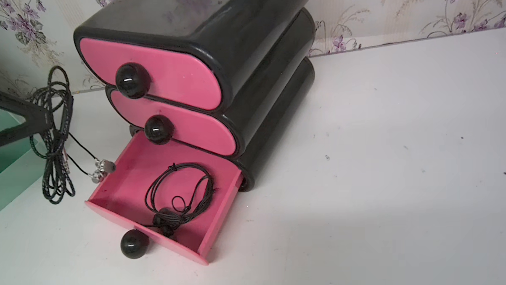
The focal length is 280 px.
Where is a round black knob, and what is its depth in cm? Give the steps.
Pixel: (134, 79)
Opposite edges: (119, 90), (146, 70)
Size in the image = sqrt((146 - 119)^2 + (90 - 70)^2) = 34 px
Physical size ≈ 2.9 cm
Depth = focal length * physical size / size in the image = 280 * 2.9 / 34 = 23.9 cm
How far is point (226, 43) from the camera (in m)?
0.231
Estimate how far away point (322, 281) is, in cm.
27.5
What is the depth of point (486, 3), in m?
0.443
